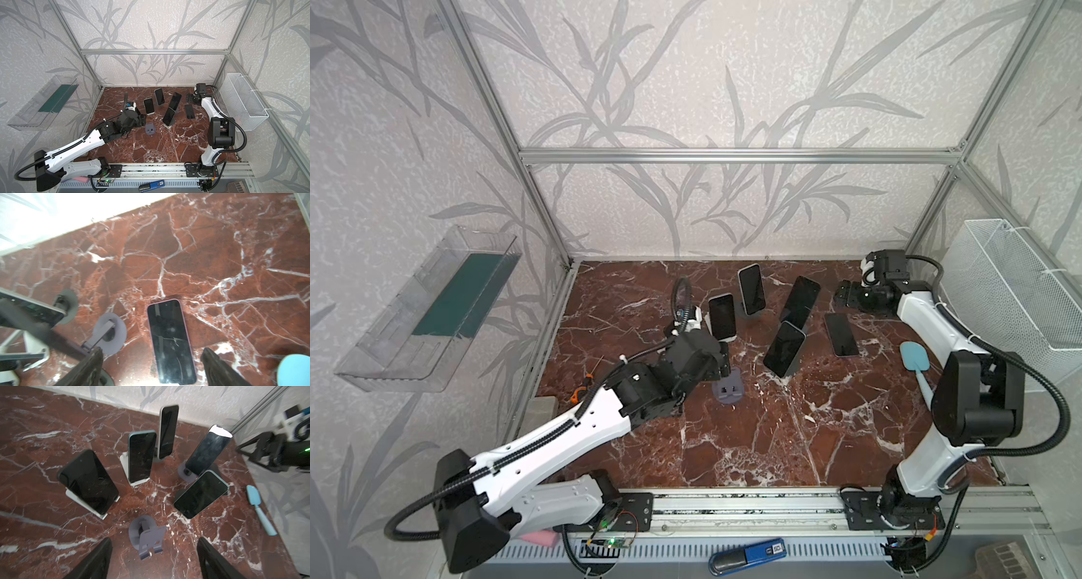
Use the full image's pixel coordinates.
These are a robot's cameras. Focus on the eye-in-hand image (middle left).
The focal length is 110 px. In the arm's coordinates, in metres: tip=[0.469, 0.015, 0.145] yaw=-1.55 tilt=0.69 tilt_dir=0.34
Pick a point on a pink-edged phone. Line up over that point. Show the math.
Pink-edged phone: at (171, 342)
Going straight down, the gripper lands at: (167, 330)
Error right in the image ≈ 0.006 m
Error up in the image ≈ -0.020 m
Image right, in the arm's axes = (cos(yaw), sin(yaw)) = (cos(-1.55), sin(-1.55)) = (0.021, -1.000)
Image up, in the arm's axes = (-sin(yaw), cos(yaw)) = (1.000, 0.021)
Move = error right × image right + error up × image up = 0.006 × (0.021, -1.000) + (-0.020) × (1.000, 0.021) = (-0.020, -0.006) m
New position = tip + move = (0.469, 0.015) + (-0.020, -0.006) = (0.449, 0.009) m
Distance to move = √((-0.020)² + (-0.006)²) = 0.021 m
Lined up to begin with (within 0.02 m)? 0.021 ≥ 0.02, so no
